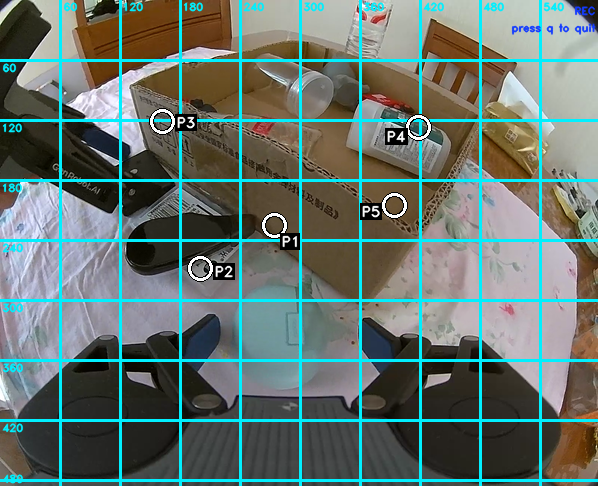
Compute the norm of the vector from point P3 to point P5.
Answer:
~18.8 cm
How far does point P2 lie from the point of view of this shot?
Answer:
~17.1 cm
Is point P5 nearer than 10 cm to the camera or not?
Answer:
No
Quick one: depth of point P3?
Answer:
~17.6 cm
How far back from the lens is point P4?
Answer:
~18.8 cm
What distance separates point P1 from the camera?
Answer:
~16.9 cm
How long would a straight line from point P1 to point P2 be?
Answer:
~5.4 cm
